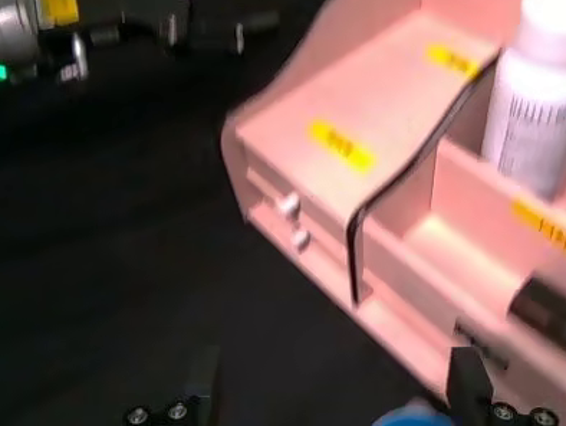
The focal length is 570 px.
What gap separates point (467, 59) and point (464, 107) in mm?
90

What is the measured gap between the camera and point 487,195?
11.09 inches

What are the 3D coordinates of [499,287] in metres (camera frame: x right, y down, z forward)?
(0.117, 0.040, 0.301)

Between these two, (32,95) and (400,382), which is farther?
(32,95)

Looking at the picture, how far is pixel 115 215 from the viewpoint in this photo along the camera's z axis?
0.433 meters

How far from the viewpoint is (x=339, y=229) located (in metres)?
0.313

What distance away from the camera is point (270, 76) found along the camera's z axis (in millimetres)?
512

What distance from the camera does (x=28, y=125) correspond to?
51.2 centimetres

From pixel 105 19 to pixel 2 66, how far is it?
7.2cm

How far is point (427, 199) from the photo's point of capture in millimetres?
322

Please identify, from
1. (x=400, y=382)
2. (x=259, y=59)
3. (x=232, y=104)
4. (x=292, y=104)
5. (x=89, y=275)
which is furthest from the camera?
(x=259, y=59)

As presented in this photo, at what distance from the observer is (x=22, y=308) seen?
39.2 cm

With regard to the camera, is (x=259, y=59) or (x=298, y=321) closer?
(x=298, y=321)

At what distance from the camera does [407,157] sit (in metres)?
0.318

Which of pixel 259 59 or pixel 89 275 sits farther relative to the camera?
pixel 259 59

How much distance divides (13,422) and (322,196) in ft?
0.741

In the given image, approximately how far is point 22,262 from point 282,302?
0.639ft

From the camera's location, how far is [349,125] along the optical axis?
13.34 inches

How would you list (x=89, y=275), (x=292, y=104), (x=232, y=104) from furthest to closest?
(x=232, y=104)
(x=89, y=275)
(x=292, y=104)

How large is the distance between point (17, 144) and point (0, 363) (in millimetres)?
207

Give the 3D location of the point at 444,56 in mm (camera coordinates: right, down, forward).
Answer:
(108, -104, 367)

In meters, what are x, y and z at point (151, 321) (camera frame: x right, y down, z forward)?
(-0.084, 0.070, 0.373)

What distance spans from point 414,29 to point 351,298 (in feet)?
0.631
